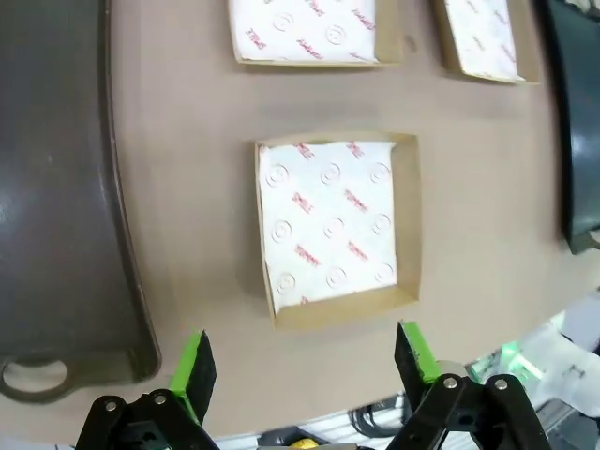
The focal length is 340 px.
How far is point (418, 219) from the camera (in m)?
0.269
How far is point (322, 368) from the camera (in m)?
0.306
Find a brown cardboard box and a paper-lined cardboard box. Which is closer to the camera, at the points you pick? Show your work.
Brown cardboard box: pixel (344, 308), depth ≈ 28.2 cm
Paper-lined cardboard box: pixel (276, 28), depth ≈ 23.6 cm
Depths: 23.6 < 28.2
Closer to the camera: paper-lined cardboard box
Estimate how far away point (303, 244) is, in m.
0.278
